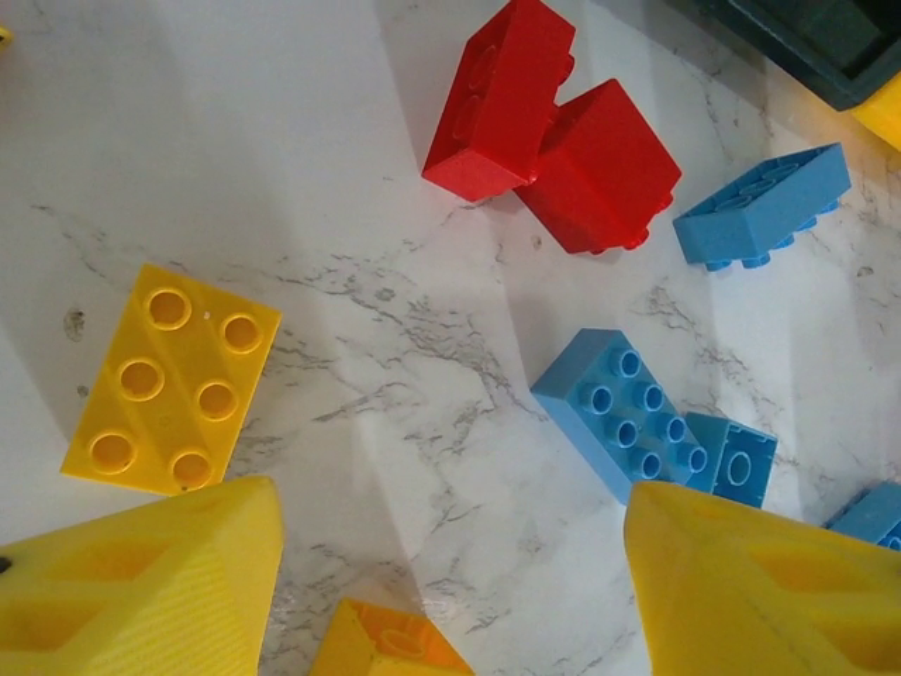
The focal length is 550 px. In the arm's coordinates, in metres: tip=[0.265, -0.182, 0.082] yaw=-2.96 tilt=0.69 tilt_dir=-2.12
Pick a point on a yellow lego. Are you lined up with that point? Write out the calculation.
Yellow lego: pixel (161, 423)
Going straight down, the gripper lands at: (334, 431)
Offset right in the image ≈ -0.045 m
Offset up in the image ≈ 0.009 m
Image right, in the arm's axes = (cos(yaw), sin(yaw)) = (cos(-2.96), sin(-2.96)) = (-0.984, -0.181)
Image up, in the arm's axes = (-sin(yaw), cos(yaw)) = (0.181, -0.984)
Move = offset right * image right + offset up * image up = -0.045 * (-0.984, -0.181) + 0.009 * (0.181, -0.984) = (0.046, -0.001) m
New position = tip + move = (0.265, -0.182) + (0.046, -0.001) = (0.311, -0.183) m
Length of the move = sqrt(0.046^2 + (-0.001)^2) = 0.046 m
Lined up (within 0.02 m)? 0.046 >= 0.02, so no
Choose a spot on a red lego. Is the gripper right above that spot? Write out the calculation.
Red lego: pixel (514, 64)
Going straight down, the gripper lands at: (334, 431)
Offset right in the image ≈ 0.038 m
Offset up in the image ≈ 0.101 m
Image right, in the arm's axes = (cos(yaw), sin(yaw)) = (cos(-2.96), sin(-2.96)) = (-0.984, -0.181)
Image up, in the arm's axes = (-sin(yaw), cos(yaw)) = (0.181, -0.984)
Move = offset right * image right + offset up * image up = 0.038 * (-0.984, -0.181) + 0.101 * (0.181, -0.984) = (-0.019, -0.106) m
New position = tip + move = (0.265, -0.182) + (-0.019, -0.106) = (0.246, -0.288) m
Length of the move = sqrt((-0.019)^2 + (-0.106)^2) = 0.108 m
Lined up (within 0.02 m)? 0.108 >= 0.02, so no
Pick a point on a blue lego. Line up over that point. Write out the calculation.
Blue lego: pixel (752, 218)
Going straight down, the gripper lands at: (334, 431)
Offset right in the image ≈ 0.137 m
Offset up in the image ≈ 0.069 m
Image right, in the arm's axes = (cos(yaw), sin(yaw)) = (cos(-2.96), sin(-2.96)) = (-0.984, -0.181)
Image up, in the arm's axes = (-sin(yaw), cos(yaw)) = (0.181, -0.984)
Move = offset right * image right + offset up * image up = 0.137 * (-0.984, -0.181) + 0.069 * (0.181, -0.984) = (-0.122, -0.093) m
New position = tip + move = (0.265, -0.182) + (-0.122, -0.093) = (0.143, -0.275) m
Length of the move = sqrt((-0.122)^2 + (-0.093)^2) = 0.153 m
Lined up already (within 0.02 m)? 0.153 >= 0.02, so no
